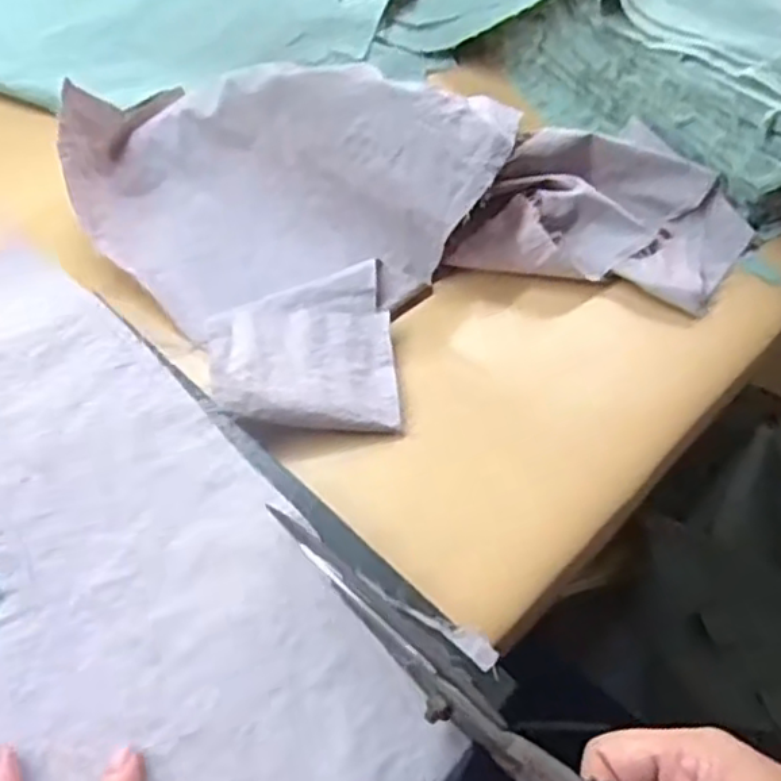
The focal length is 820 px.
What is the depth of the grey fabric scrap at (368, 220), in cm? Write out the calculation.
Edge pixels: (78, 220), (749, 224)
Actual size ≈ 40.5 cm
Size in the image = √((749 − 78)² + (224 − 220)²) = 671 px
Distance = focal length × actual size ÷ size in the image = 820 × 40.5 ÷ 671 = 49.5 cm
